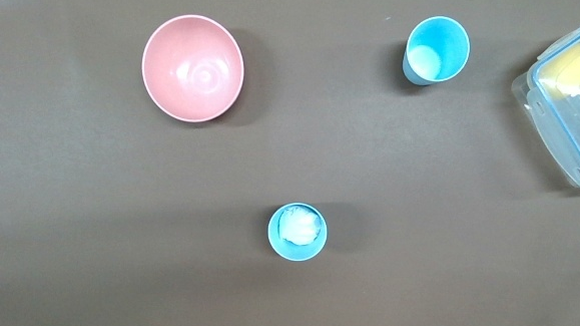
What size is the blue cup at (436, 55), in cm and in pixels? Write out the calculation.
True size ~ 8.7 cm
Endpoints: (436, 17), (436, 82)
Size in the image = 82 - 17 = 65 px
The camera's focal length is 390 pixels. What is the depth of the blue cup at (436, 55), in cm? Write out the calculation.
Depth = focal length * true size / size in the image = 390 * 8.7 / 65 = 52.2 cm
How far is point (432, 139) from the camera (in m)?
0.567
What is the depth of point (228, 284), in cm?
60.3
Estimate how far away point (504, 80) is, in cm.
55.3
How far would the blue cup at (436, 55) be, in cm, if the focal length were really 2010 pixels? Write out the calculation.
Depth = focal length * true size / size in the image = 2010 * 8.7 / 65 = 269.0 cm
